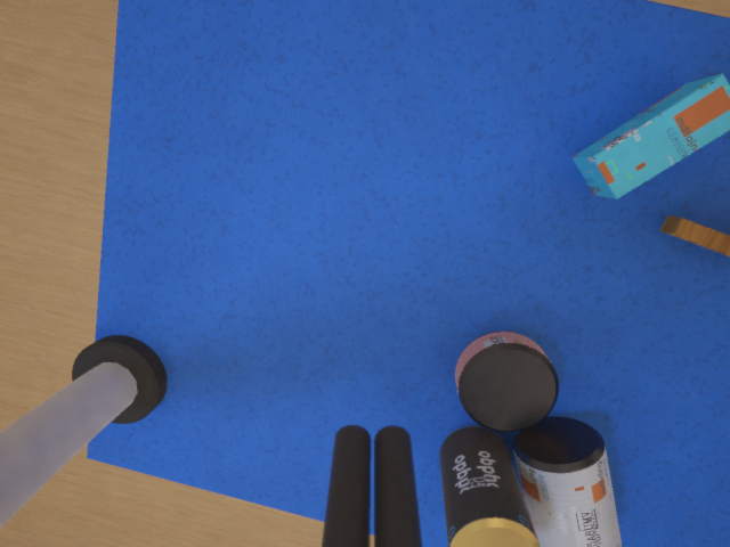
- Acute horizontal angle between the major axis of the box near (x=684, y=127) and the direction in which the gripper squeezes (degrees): 35
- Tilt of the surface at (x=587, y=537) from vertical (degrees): 85
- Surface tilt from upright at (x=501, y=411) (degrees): 90
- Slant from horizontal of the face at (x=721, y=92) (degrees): 0
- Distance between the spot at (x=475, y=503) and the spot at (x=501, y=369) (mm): 106
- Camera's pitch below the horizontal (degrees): 75
